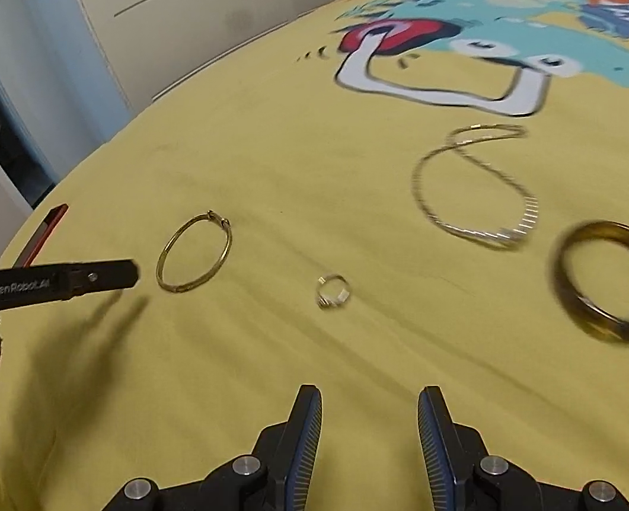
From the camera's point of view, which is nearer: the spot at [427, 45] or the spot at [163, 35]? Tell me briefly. The spot at [427, 45] is closer.
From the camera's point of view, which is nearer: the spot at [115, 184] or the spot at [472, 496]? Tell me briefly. The spot at [472, 496] is closer.
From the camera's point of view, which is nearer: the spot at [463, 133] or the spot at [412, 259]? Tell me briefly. The spot at [412, 259] is closer.
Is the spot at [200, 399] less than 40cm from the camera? yes
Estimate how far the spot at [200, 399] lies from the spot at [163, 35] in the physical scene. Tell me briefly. Straight line: 110.3cm.
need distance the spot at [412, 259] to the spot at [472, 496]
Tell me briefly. Somewhere around 14.4cm.
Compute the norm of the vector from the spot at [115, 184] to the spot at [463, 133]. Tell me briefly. About 41.9cm.
